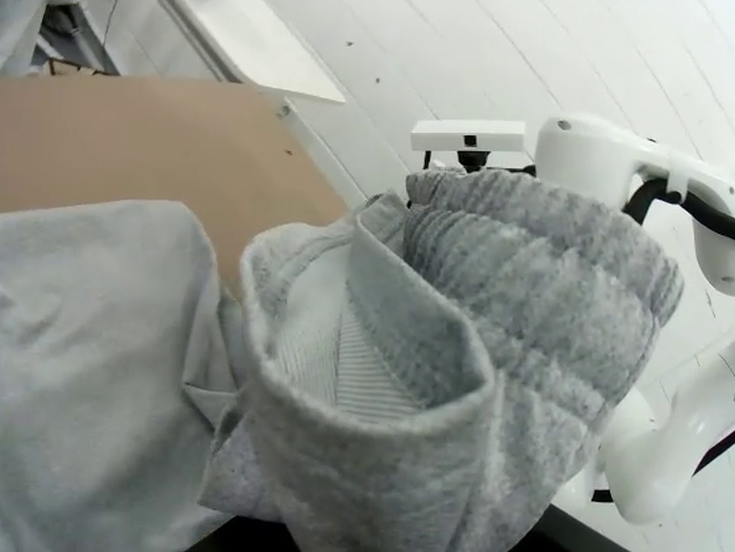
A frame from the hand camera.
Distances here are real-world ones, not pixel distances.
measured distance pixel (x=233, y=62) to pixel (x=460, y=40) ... 106 centimetres
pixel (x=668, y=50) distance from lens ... 140 centimetres
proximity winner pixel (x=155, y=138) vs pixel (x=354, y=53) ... Pixel (x=155, y=138)
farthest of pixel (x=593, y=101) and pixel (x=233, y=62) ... Pixel (x=593, y=101)
